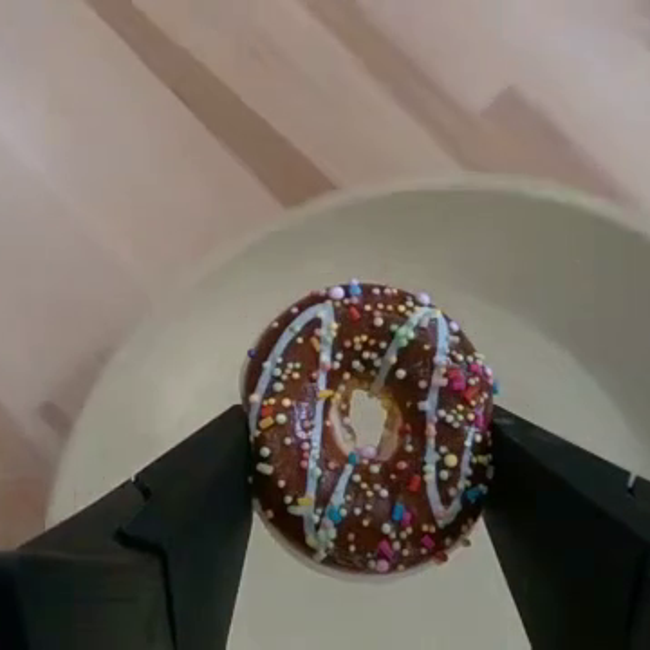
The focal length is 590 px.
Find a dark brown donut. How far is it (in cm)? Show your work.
Location: (374, 506)
Edge pixels: (360, 570), (373, 283)
Size in pixels = sqrt((373 - 360)^2 + (570 - 283)^2) = 287 px
True size ≈ 4.3 cm
Depth = focal length * true size / size in pixels = 590 * 4.3 / 287 = 8.8 cm
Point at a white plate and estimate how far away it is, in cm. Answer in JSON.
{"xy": [636, 363], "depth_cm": 14.6}
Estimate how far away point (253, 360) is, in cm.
9.1
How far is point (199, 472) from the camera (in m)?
0.08
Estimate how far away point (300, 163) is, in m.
0.15
